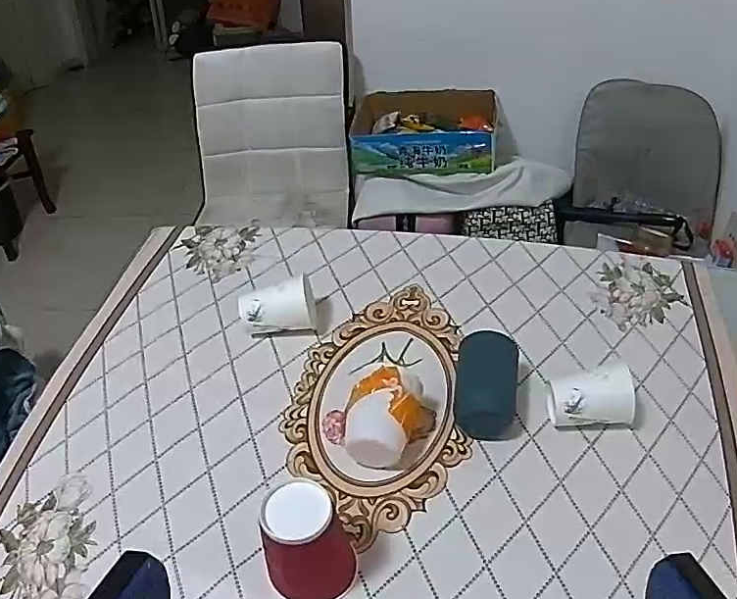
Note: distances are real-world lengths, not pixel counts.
Operator: How far is the point at (67,277) to the point at (190,197)? No need to be exact. Spell it out.
Robot: two feet
Operator: Please report the distance between the lens and the point at (296,585). No need to be exact. Spell it out.
Robot: two feet
Operator: camera to the point at (578,182) distance pls
No need to be exact. Spell it out.
Robot: four feet
Operator: Estimate the camera's range to the point at (408,76). No need to be exact. Spell it out.
Robot: four feet
Operator: Which is at a greater distance from the camera, the point at (190,197) or the point at (199,256)?
Robot: the point at (190,197)
Operator: Could you work out the distance between the point at (578,182) and the point at (641,574)? No need to be exact. Spell it out.
Robot: three feet
Operator: Tell me the distance from the viewpoint to the point at (641,574). No need to be exact. Spell it out.
Robot: two feet
Operator: Estimate how far from the lens the point at (67,277) is. No need to be exact. Spell it out.
Robot: seven feet
